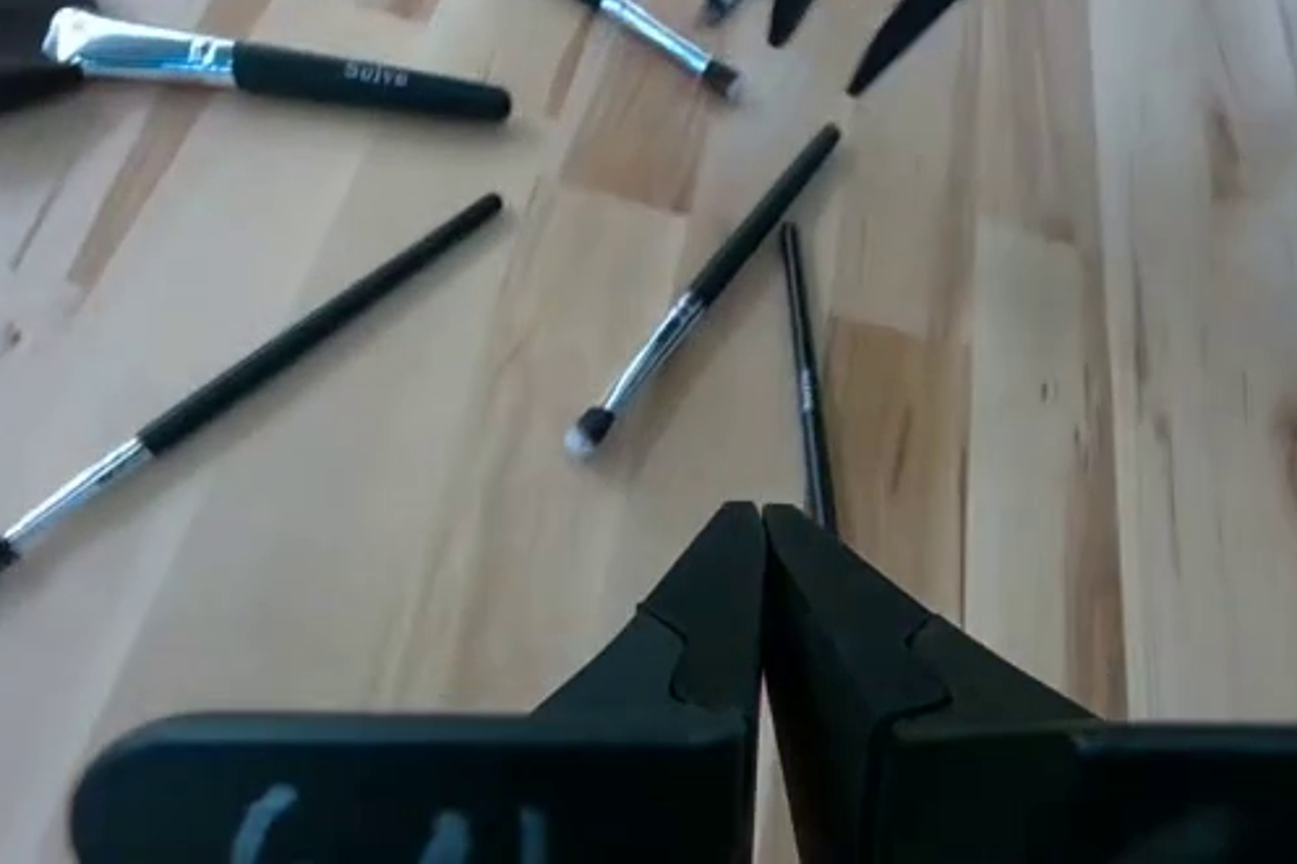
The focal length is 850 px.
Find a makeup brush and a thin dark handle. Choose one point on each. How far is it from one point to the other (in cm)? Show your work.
Makeup brush: pixel (721, 267), depth ≈ 23.2 cm
Thin dark handle: pixel (319, 324), depth ≈ 20.2 cm
Offset across the image ≈ 9.9 cm
Depth offset = 23.2 − 20.2 = 3.0 cm
Distance = √(offset across the image² + depth offset²) = √(9.9² + 3.0²) = 10.3 cm
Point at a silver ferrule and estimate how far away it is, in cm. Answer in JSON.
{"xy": [118, 50], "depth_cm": 21.7}
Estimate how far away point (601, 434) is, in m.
0.20
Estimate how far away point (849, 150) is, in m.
0.27
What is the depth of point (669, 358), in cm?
22.2
